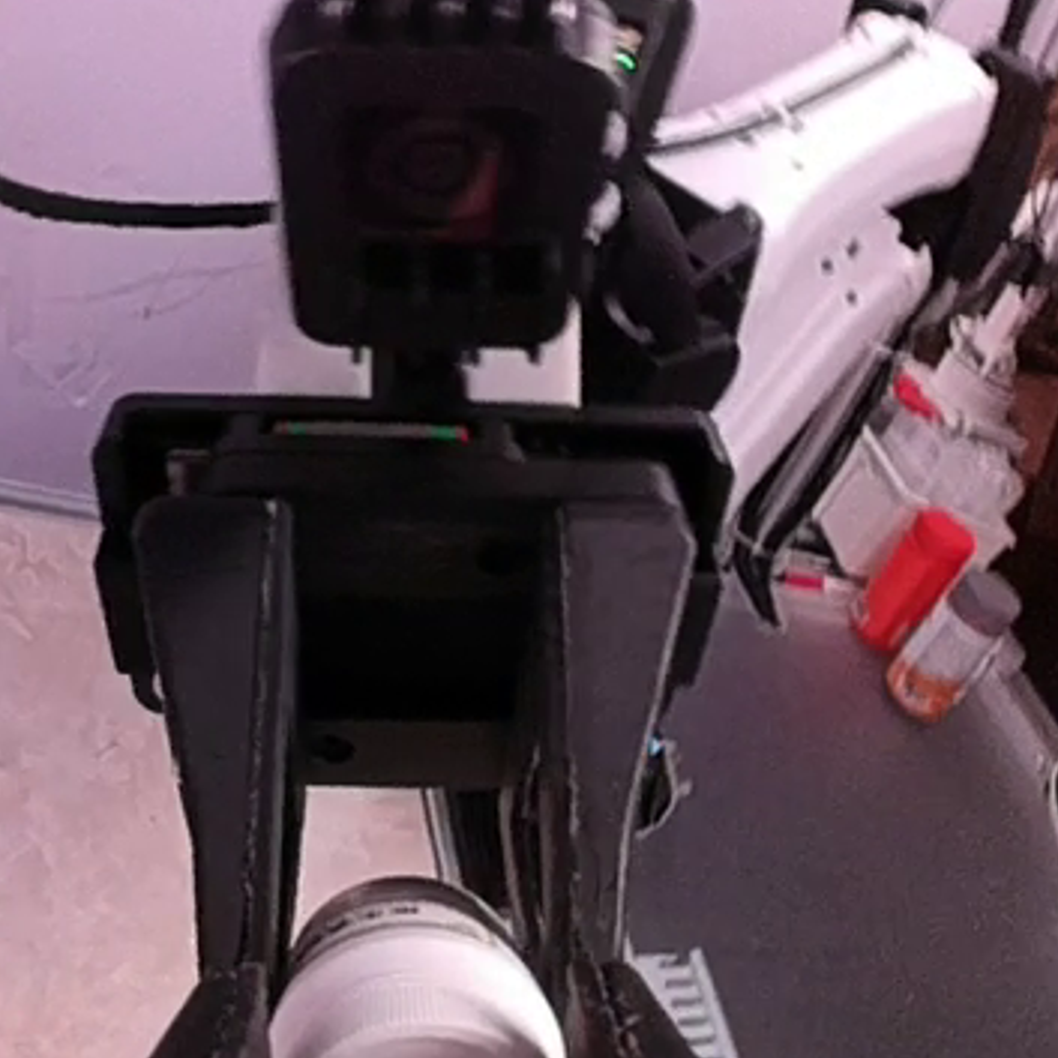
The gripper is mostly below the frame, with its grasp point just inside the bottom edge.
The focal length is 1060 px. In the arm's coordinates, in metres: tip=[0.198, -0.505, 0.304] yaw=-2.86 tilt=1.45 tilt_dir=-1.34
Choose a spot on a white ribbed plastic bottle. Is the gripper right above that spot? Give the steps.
White ribbed plastic bottle: pixel (418, 1050)
Going straight down, the gripper lands at: (418, 1008)
Error right in the picture ≈ -0.003 m
Error up in the picture ≈ -0.009 m
Picture right, in the arm's axes = (cos(yaw), sin(yaw)) = (cos(-2.86), sin(-2.86)) = (-0.961, -0.278)
Picture up, in the arm's axes = (-sin(yaw), cos(yaw)) = (0.278, -0.961)
Move = error right * picture right + error up * picture up = -0.003 * (-0.961, -0.278) + (-0.009) * (0.278, -0.961) = (0.000, 0.009) m
Goal = tip + move = (0.198, -0.505) + (0.000, 0.009) = (0.198, -0.496) m
Distance to move = sqrt(0.000^2 + 0.009^2) = 0.009 m
Lined up (within 0.02 m)? 0.009 < 0.02, so yes
